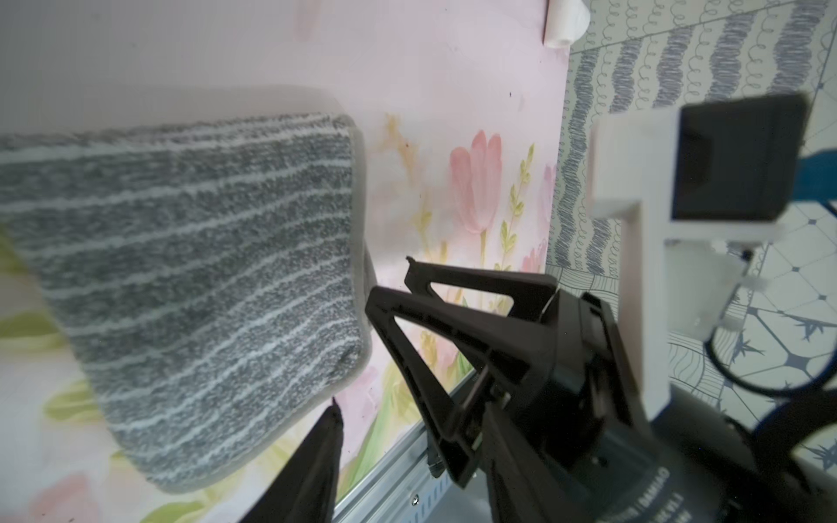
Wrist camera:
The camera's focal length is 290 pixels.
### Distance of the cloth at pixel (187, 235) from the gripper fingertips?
10.2 cm

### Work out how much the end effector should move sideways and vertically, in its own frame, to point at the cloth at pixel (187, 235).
left: 8.4 cm, up: 4.6 cm

